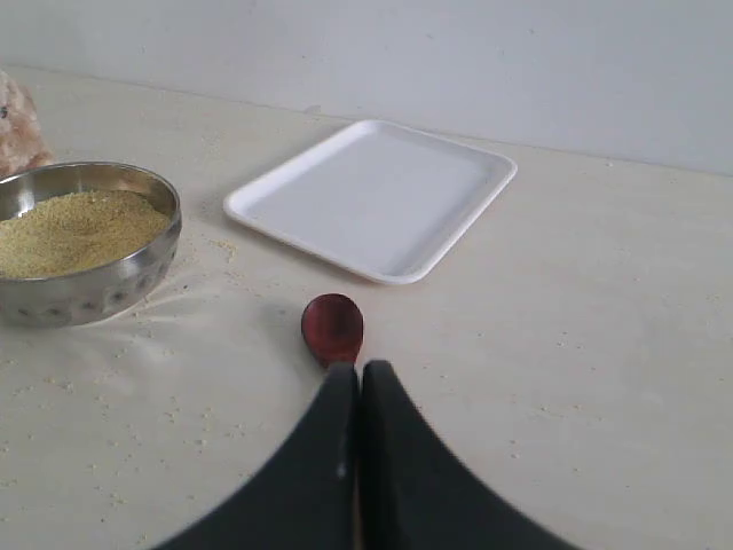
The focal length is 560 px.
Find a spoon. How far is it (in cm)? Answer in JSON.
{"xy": [332, 330], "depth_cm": 37.2}
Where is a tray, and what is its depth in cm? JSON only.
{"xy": [372, 196], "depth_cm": 53.9}
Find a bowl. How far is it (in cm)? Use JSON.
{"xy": [93, 292], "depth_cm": 32.8}
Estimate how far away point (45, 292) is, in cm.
31.6
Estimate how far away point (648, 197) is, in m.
0.576
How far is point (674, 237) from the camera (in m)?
0.517
